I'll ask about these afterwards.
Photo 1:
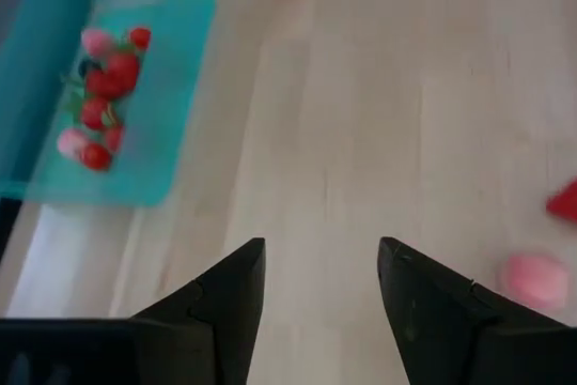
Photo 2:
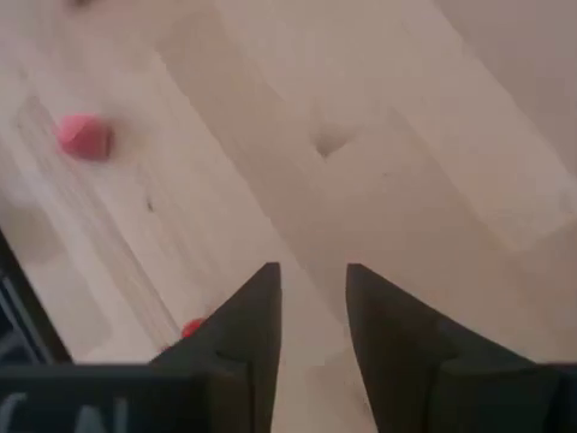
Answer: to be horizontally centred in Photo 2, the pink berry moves right.
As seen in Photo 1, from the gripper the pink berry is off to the right.
